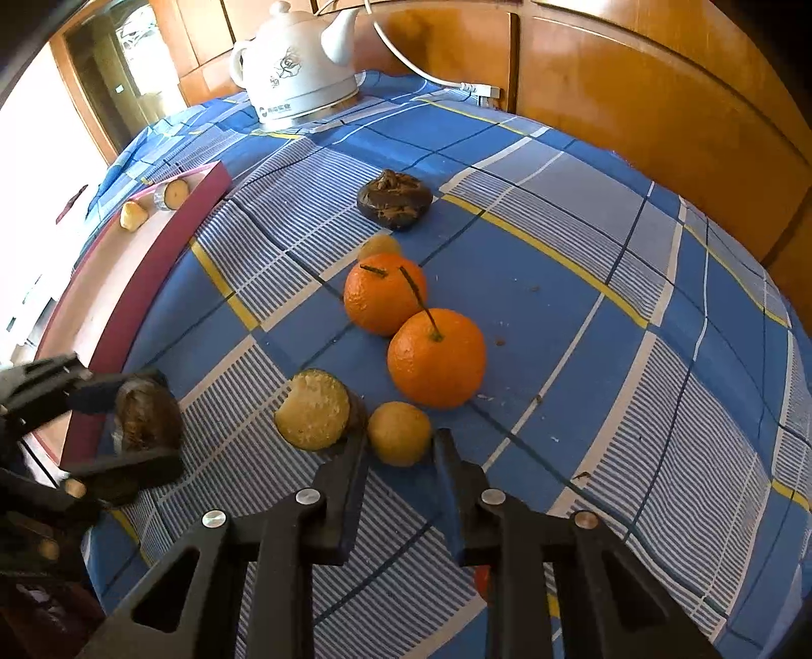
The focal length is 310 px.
**camera to the small round yellow fruit at (399, 434) distance pls
(Unit: centimetres) No need to be exact.**
11 centimeters

**Determine the distance from the cut slice at (175, 193) to the small round yellow fruit at (399, 434). (Unit: centimetres) No need to be exact.**
33 centimeters

